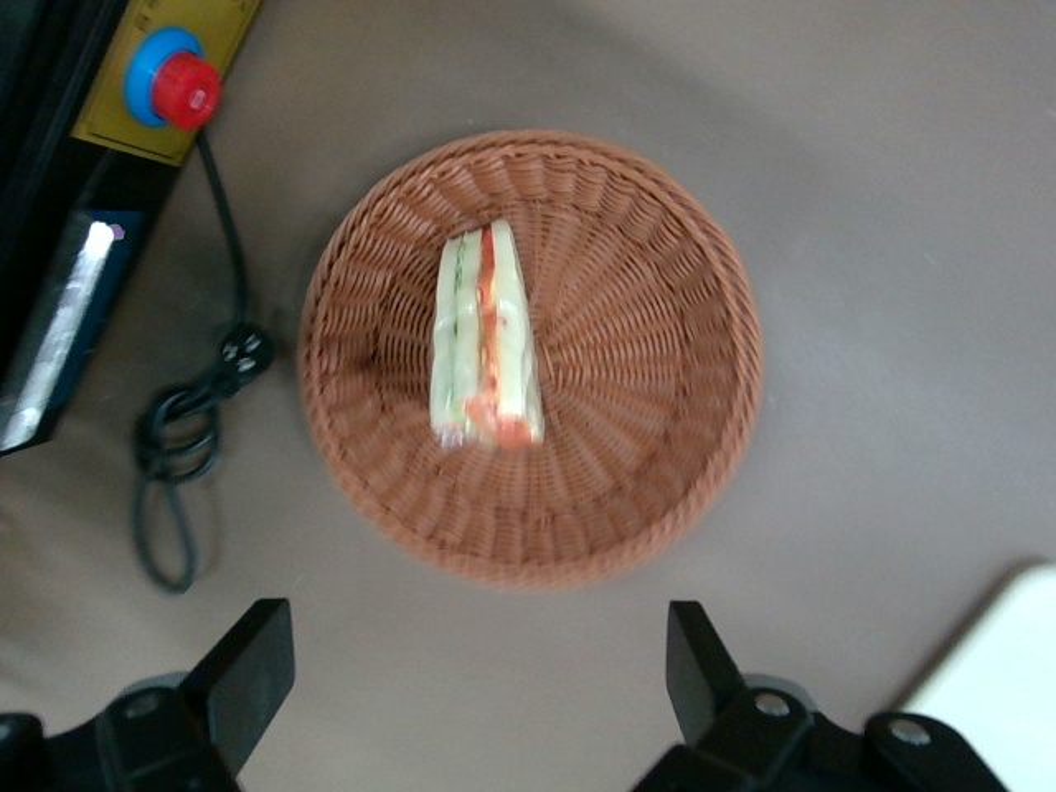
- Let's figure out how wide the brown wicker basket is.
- 29.1 cm
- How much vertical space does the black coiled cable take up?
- 2.5 cm
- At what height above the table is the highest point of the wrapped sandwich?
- 12.5 cm
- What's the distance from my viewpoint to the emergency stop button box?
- 37.8 cm
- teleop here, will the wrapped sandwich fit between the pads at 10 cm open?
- Yes
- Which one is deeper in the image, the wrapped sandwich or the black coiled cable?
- The black coiled cable
